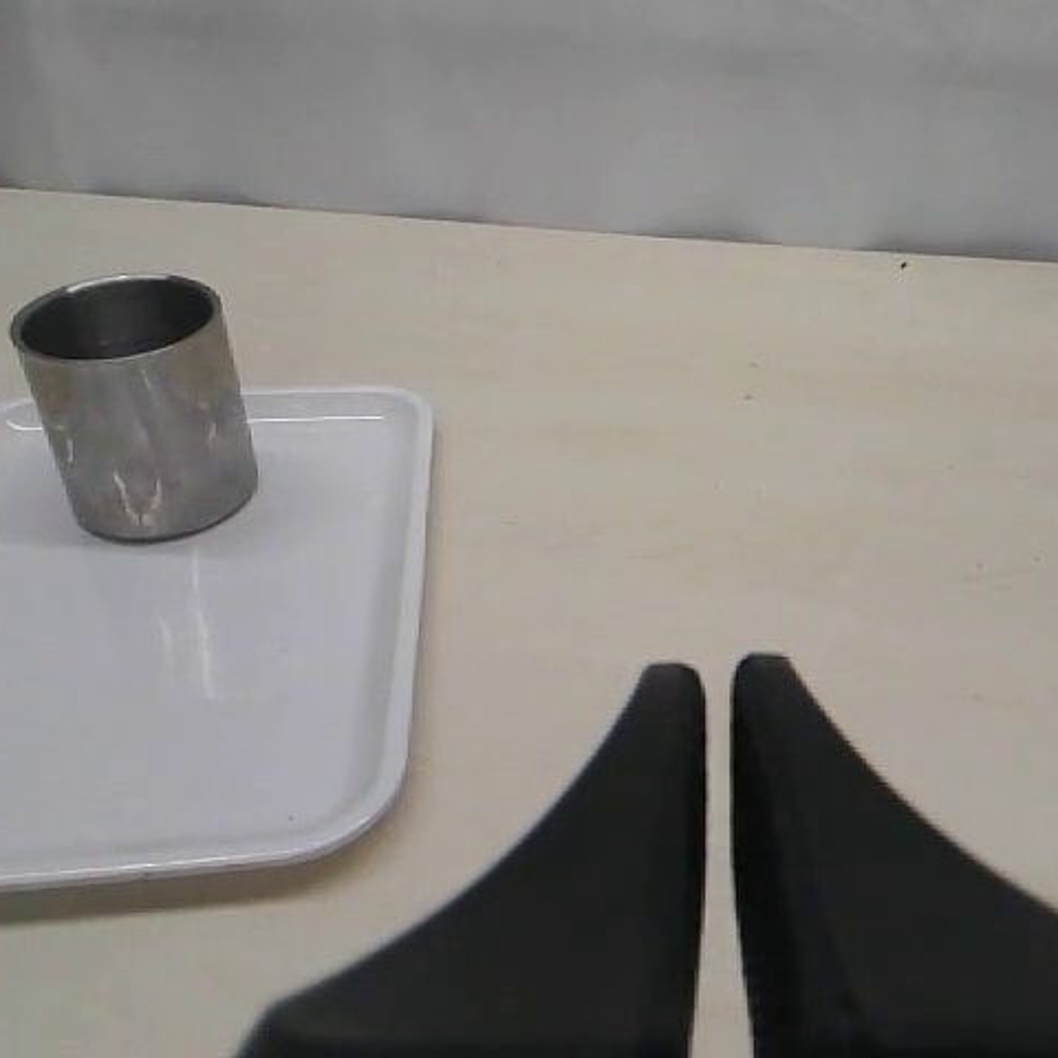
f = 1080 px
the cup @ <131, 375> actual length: 10.4 centimeters
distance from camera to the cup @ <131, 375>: 38.6 centimeters
